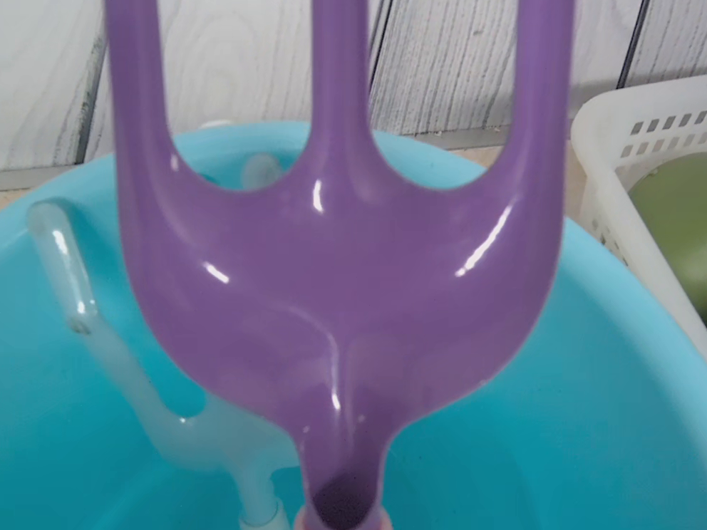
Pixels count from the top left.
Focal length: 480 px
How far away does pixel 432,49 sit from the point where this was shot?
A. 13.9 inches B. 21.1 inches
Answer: A
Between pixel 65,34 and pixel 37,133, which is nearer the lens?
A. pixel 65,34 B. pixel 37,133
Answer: A
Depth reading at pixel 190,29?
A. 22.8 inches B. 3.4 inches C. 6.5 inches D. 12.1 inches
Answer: D
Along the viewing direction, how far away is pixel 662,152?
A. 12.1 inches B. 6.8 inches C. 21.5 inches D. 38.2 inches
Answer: A
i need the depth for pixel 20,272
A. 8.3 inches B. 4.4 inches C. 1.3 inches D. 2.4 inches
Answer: B
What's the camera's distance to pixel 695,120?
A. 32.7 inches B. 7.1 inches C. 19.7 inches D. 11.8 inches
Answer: D
